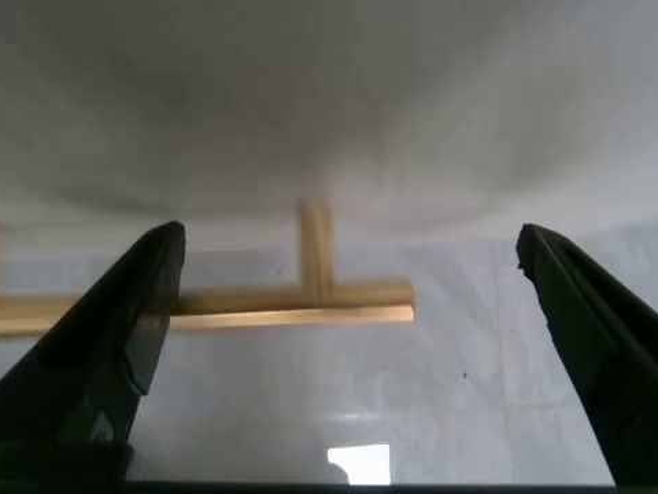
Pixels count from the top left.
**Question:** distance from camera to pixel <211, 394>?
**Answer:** I'd estimate 0.557 m.

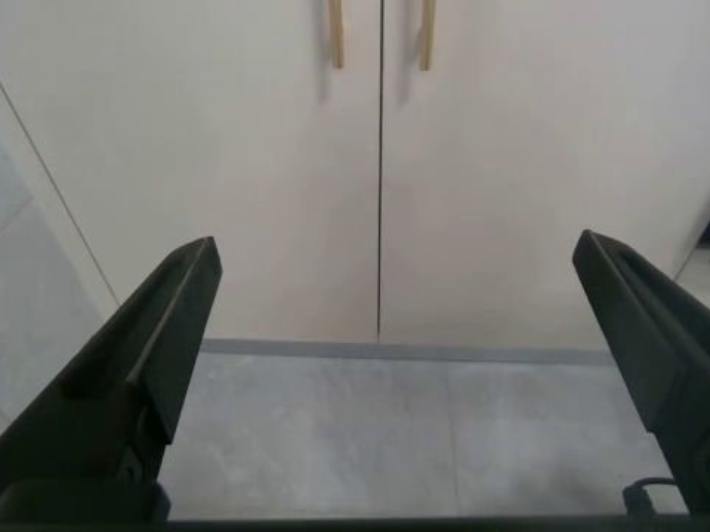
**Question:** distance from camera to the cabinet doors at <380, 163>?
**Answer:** I'd estimate 0.558 m.

